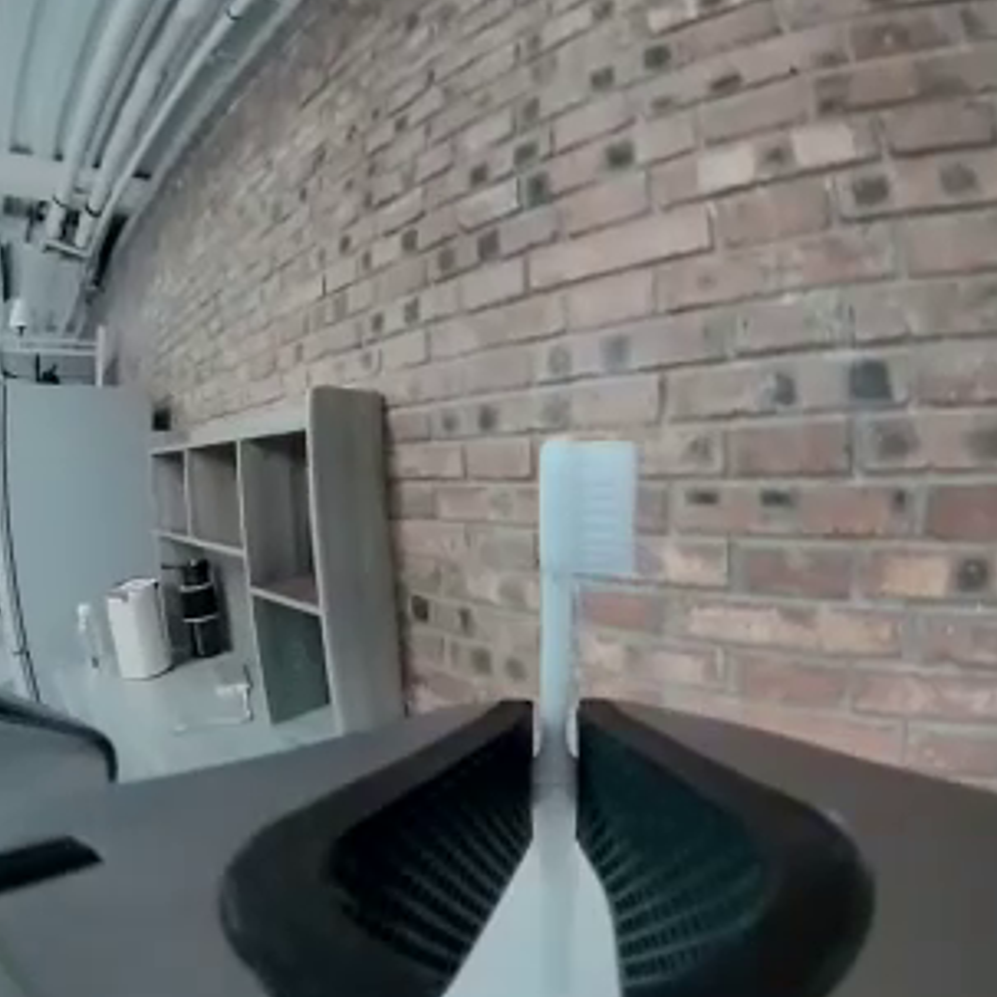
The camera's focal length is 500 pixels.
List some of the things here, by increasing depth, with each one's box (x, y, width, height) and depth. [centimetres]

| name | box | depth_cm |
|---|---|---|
| gray wooden shelf | [151, 388, 254, 346] | 85.0 |
| black cylindrical container | [174, 582, 46, 40] | 107.9 |
| black cylindrical container | [184, 615, 40, 43] | 108.6 |

